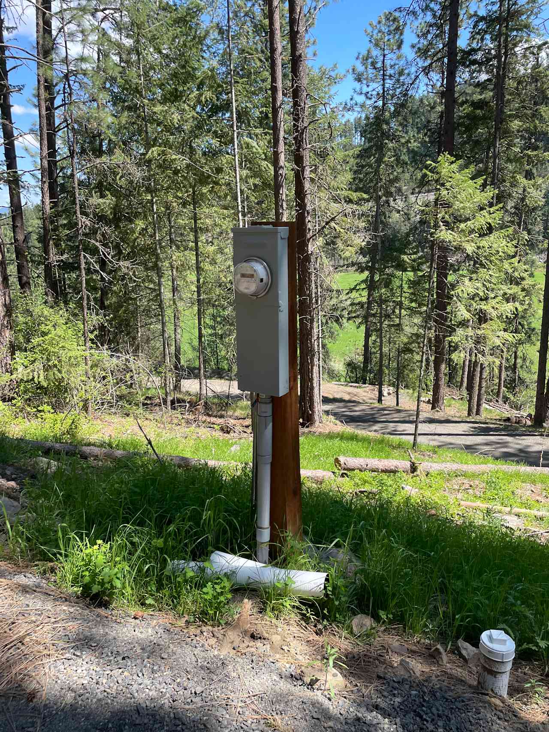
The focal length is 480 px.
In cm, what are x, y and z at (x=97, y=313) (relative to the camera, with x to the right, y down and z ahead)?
(-658, -195, 1802)

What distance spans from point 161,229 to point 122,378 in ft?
26.5

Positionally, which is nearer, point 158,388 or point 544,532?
point 544,532

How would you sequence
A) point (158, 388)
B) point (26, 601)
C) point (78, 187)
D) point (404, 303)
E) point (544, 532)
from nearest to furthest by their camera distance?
point (26, 601) → point (544, 532) → point (158, 388) → point (78, 187) → point (404, 303)

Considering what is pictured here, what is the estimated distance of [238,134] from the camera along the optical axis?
1423 cm

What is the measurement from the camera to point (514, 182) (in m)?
18.7

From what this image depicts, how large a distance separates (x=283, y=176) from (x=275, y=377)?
28.7 ft

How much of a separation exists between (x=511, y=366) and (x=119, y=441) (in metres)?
31.0

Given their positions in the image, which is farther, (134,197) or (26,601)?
(134,197)

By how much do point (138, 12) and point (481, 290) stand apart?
12257 millimetres

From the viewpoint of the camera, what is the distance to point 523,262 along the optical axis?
21.4 metres

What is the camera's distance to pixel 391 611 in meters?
2.52

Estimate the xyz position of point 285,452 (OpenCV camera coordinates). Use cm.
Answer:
(6, 50, 282)

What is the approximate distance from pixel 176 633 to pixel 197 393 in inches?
743

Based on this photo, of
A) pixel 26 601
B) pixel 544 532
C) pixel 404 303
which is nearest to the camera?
pixel 26 601

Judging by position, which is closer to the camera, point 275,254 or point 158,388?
point 275,254

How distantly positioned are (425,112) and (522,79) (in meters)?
10.2

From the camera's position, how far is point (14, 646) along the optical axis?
1942mm

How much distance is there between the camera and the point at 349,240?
1376 cm

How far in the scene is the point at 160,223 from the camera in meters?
17.3

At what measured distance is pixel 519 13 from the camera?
55.3 ft

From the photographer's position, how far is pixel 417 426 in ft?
35.5

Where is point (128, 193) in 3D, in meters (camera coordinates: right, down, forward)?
(-4.98, -5.86, 16.47)
